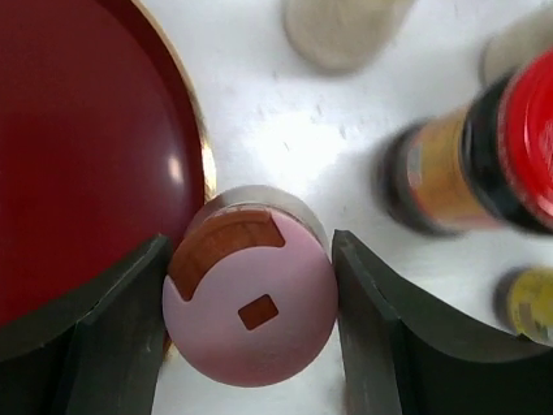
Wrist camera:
How far does the spot at [375, 325] lie from the point of view of this shot? (Unit: inches) No need to be exact.
Answer: The depth is 3 inches.
What is the distance between the spot at [375, 325] and the spot at [134, 182], measured point to point? (Unit: inches) No need to be exact.
Answer: That's roughly 8 inches.
Does the spot at [513, 31] appear deeper in the image than the spot at [82, 318]? Return a boolean.
Answer: True
Need depth of the spot at [44, 301] from the camera. (Unit: inches) No need to be exact.
Answer: Depth: 10 inches.
How far off is the spot at [311, 95] from whoever took this picture? (Unit: inches) No need to be exact.
Answer: Roughly 11 inches.
